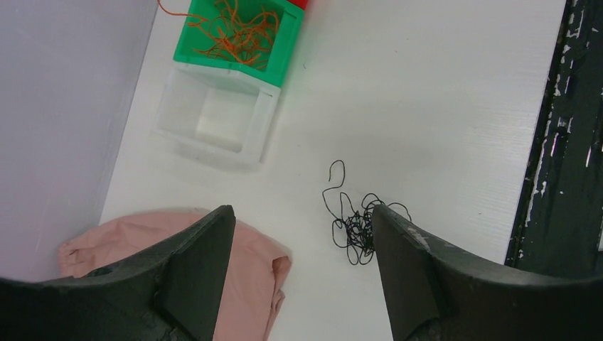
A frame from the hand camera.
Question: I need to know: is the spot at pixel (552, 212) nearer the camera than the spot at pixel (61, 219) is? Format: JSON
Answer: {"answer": true}

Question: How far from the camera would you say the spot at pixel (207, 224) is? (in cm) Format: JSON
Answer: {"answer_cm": 11.1}

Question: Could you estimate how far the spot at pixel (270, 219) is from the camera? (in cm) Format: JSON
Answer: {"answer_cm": 46.1}

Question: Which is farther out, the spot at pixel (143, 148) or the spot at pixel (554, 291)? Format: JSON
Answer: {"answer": "spot at pixel (143, 148)"}

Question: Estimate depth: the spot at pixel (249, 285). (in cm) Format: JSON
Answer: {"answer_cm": 43.6}

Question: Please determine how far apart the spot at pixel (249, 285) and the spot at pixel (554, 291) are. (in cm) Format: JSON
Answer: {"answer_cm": 43.4}

